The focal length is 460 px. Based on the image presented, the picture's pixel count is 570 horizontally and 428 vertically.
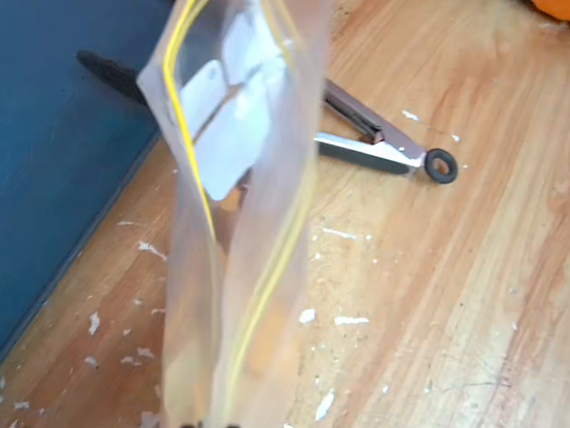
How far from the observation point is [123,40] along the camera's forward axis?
13.40 inches

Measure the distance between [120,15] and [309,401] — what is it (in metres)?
0.299

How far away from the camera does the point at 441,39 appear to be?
375 millimetres

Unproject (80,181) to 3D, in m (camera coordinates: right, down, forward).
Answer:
(-0.137, -0.020, 0.289)

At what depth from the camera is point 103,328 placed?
0.260 metres

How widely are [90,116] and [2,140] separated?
6.3cm

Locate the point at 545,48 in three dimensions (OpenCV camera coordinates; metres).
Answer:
(0.195, -0.120, 0.380)

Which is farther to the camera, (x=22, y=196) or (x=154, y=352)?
(x=22, y=196)

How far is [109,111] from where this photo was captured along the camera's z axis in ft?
1.026

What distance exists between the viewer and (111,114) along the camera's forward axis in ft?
1.025

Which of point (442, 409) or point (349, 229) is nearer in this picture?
point (442, 409)

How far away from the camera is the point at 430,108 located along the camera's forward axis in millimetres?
348

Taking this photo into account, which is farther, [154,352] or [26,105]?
[26,105]

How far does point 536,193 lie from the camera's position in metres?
0.328

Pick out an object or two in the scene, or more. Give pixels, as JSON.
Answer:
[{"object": "resealable bag", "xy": [242, 231]}]

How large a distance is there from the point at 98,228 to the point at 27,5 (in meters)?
0.204

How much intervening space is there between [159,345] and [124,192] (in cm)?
9.7

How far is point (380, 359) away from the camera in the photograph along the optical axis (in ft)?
0.897
